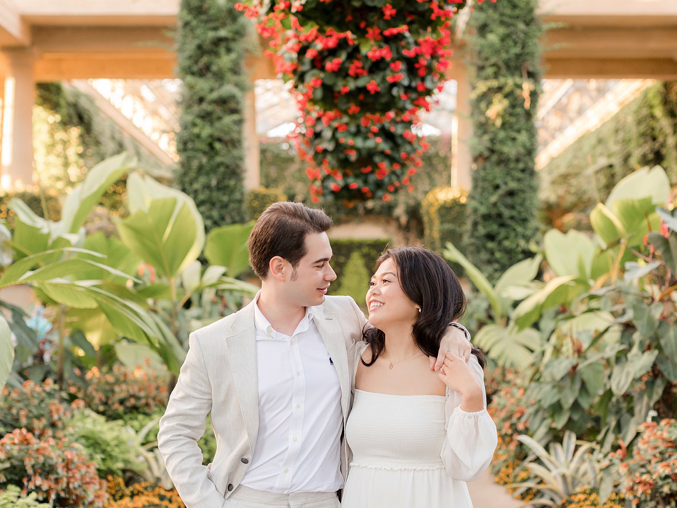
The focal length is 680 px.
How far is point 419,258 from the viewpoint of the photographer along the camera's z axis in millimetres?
1858

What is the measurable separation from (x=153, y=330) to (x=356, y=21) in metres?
1.62

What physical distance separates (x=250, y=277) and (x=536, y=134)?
3.85 metres

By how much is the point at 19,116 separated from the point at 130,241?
24.0 ft

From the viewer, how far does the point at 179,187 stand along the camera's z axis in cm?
727

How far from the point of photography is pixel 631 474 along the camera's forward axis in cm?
295

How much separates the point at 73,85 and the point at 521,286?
10.2m

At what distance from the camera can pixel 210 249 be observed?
4.98 meters

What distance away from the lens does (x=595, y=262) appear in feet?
15.3

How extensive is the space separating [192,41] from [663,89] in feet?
28.4

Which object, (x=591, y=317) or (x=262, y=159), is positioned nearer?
(x=591, y=317)

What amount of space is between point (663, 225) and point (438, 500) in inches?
93.8

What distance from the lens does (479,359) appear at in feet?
6.19

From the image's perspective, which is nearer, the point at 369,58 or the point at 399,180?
the point at 369,58

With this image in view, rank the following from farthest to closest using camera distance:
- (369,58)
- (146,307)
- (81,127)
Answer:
(81,127)
(146,307)
(369,58)

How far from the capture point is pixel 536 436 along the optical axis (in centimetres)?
392

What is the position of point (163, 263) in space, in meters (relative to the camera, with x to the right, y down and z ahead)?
(-1.11, 0.06, 4.32)

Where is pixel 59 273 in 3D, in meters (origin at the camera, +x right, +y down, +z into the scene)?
(-1.22, 0.09, 2.98)

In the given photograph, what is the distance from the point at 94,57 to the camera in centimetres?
1180

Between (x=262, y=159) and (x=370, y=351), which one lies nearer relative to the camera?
(x=370, y=351)

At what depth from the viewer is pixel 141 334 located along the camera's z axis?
10.3 feet

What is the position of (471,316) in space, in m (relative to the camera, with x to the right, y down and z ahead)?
(1.26, 0.59, 6.39)

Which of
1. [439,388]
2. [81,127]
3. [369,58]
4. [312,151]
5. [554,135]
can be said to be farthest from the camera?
[554,135]
